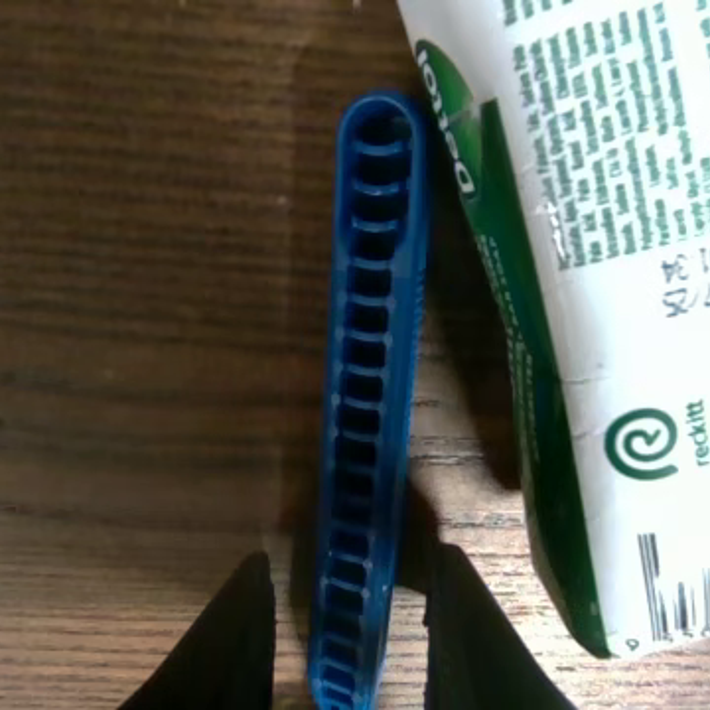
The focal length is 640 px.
How far away is the blue comb at (381, 154) from the hand's fingertips in mm? No need to be exact. Just the number.
62
in the cam frame, jaws up or down toward the green-and-white packet at (707, 144)
up
What's the lateral misalignment of the green-and-white packet at (707, 144) relative to the jaws in mm? No need to be exact.
33 right
